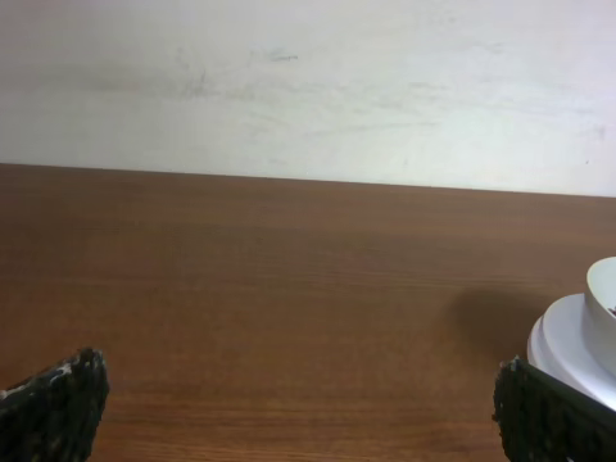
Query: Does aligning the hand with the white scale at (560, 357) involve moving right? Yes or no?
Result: Yes.
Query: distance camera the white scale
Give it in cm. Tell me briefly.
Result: It's about 28.5 centimetres away.
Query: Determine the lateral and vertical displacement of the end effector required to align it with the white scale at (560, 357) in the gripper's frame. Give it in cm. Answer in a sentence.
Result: It's 17.4 centimetres to the right and 13.1 centimetres down in the gripper's frame.
